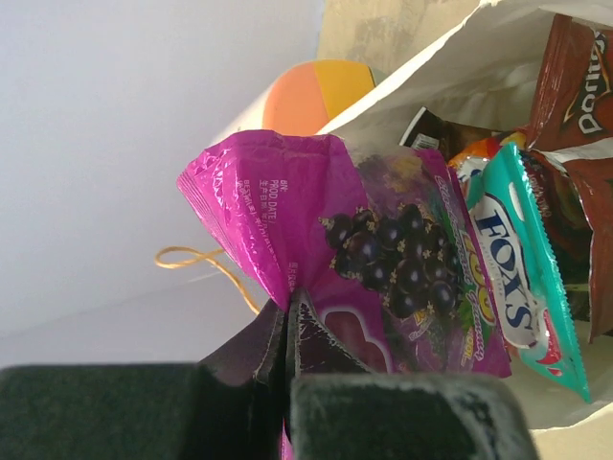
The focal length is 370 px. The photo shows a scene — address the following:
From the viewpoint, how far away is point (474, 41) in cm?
17.5

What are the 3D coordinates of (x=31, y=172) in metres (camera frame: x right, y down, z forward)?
(-0.348, -0.076, 0.458)

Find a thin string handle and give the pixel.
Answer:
(201, 259)

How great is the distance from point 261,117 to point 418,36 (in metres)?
0.259

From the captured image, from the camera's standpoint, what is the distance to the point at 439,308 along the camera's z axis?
0.171 meters

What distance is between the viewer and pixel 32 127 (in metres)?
0.436

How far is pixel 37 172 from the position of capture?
46.2cm

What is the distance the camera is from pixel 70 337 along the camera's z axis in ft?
1.832

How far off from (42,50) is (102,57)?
5.8 centimetres

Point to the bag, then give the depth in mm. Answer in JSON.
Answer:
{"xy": [450, 57], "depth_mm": 187}

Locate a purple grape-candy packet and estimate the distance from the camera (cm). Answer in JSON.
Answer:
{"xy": [383, 249], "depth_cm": 15.8}

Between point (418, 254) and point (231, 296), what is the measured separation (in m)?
0.569

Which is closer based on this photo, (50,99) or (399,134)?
(399,134)

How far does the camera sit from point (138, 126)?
1.671 ft

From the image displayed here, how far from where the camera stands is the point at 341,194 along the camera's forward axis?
149 mm

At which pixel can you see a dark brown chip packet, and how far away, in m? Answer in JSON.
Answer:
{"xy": [579, 86], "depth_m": 0.193}

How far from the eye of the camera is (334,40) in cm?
56.5

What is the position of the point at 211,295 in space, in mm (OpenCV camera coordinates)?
(-184, 115, 687)

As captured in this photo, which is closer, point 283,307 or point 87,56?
point 283,307

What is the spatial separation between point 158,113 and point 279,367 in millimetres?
523

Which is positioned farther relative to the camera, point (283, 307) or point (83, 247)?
point (83, 247)
